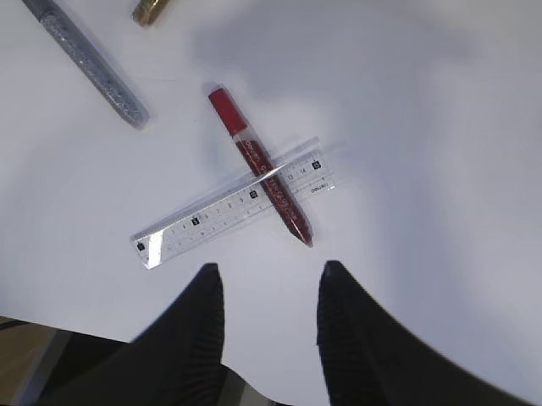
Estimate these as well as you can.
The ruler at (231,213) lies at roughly 30.6 cm from the camera.
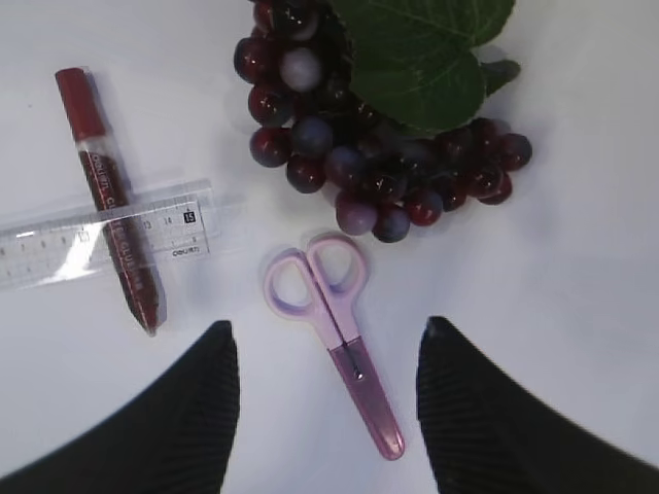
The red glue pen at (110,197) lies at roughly 23.6 cm from the camera.
